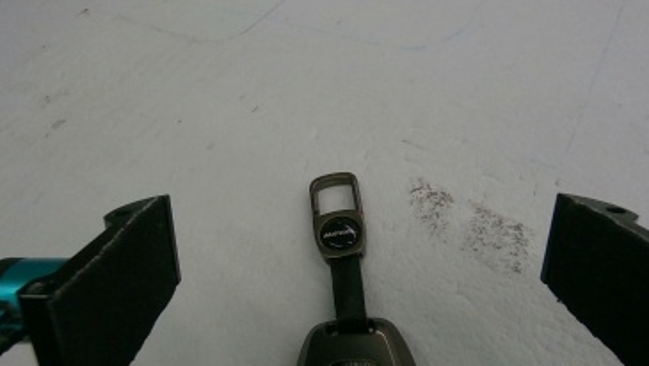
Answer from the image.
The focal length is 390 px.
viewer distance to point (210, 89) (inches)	9.0
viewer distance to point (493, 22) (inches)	9.1
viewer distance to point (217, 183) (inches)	7.3
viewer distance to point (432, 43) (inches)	8.9
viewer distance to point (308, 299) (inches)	5.7
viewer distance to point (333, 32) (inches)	9.7
